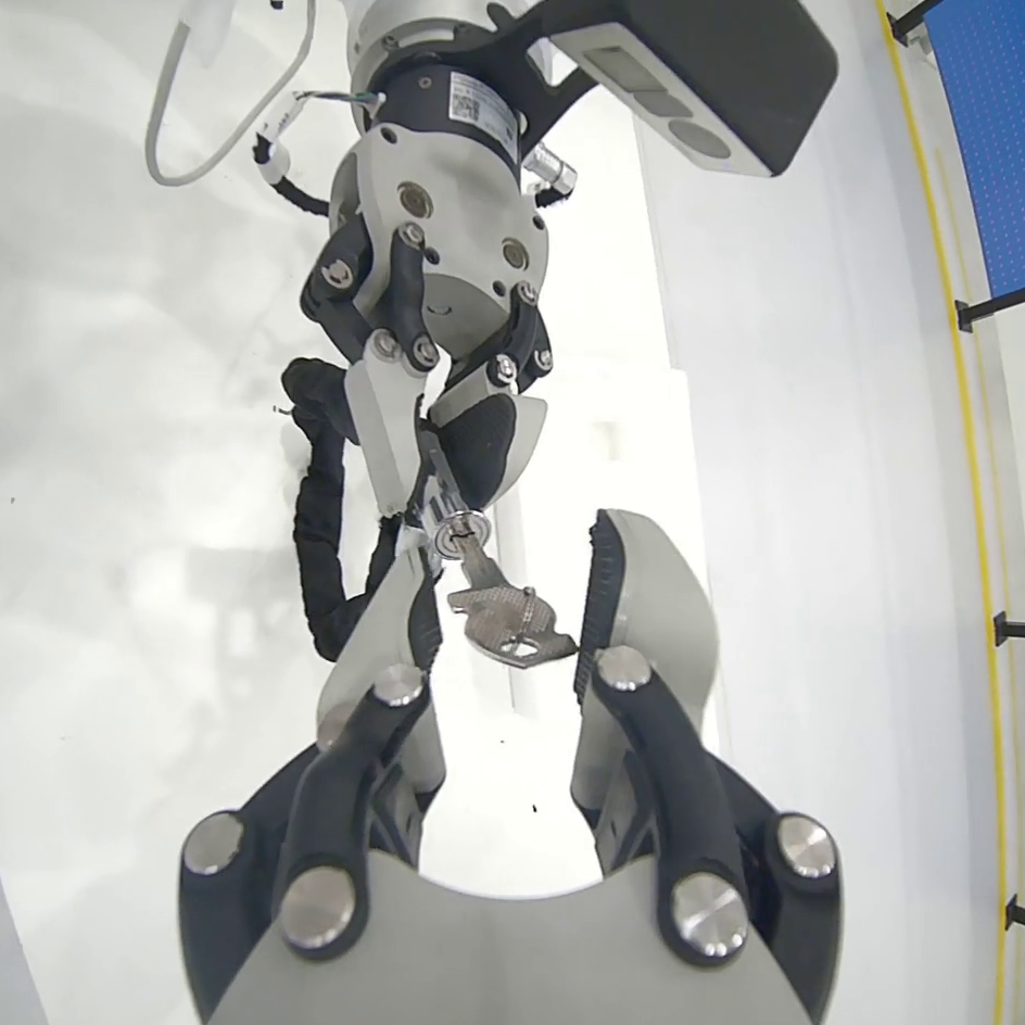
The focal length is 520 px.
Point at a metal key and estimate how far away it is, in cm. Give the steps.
Pixel: (508, 619)
Opposite edges: (473, 643), (522, 588)
Size in the image = sqrt((522 - 473)^2 + (643 - 588)^2) = 74 px
Real size: about 1.6 cm
Distance = focal length * real size / size in the image = 520 * 1.6 / 74 = 11.2 cm
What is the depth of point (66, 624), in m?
0.31
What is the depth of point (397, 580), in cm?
11.1
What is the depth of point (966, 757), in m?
2.22
